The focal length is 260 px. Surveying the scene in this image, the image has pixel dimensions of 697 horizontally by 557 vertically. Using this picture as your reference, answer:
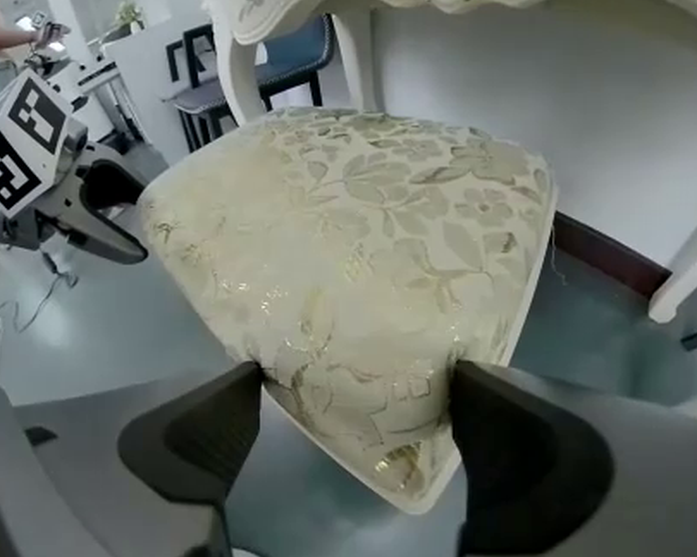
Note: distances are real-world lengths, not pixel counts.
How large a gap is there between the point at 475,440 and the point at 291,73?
0.870m

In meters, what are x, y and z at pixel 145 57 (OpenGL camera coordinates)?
(-1.075, 1.070, -0.849)

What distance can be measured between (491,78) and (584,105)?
9.35 inches

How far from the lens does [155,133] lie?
45.53 inches

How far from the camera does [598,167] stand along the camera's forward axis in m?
0.443

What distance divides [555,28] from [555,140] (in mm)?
270

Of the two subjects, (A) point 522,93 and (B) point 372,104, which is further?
(B) point 372,104

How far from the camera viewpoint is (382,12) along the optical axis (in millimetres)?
503

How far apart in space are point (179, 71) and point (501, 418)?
5.633 feet

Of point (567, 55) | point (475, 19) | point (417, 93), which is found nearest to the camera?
point (567, 55)

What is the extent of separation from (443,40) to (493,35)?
13.6 cm

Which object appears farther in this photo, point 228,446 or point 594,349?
point 594,349

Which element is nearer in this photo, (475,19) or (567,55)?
(567,55)

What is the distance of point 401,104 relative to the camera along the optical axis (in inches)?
27.36

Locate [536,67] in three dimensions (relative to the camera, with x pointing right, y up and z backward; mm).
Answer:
(430, 466, -388)

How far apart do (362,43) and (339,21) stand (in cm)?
9.3

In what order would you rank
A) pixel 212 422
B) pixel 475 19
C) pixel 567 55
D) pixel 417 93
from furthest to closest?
pixel 417 93, pixel 475 19, pixel 567 55, pixel 212 422

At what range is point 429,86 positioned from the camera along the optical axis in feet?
1.960

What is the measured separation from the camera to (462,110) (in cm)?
59.0

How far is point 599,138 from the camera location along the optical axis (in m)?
0.399

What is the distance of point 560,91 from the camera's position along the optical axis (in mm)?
390

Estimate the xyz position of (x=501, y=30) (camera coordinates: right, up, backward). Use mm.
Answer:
(351, 556, -373)

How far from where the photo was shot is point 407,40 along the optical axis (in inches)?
20.90
